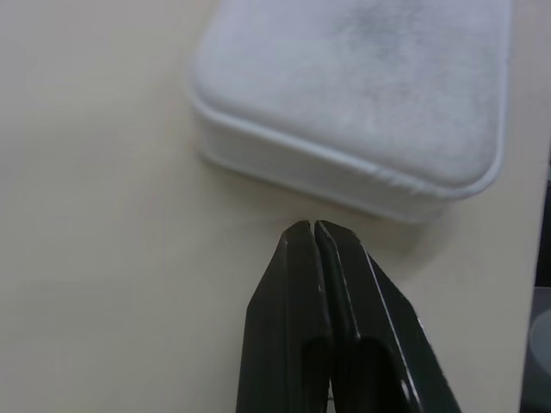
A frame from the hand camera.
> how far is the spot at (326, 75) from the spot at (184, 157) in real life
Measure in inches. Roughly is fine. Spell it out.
Two inches
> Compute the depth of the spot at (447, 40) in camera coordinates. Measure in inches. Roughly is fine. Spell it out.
Four inches
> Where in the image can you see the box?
(362, 95)
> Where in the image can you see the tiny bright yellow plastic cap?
Not found
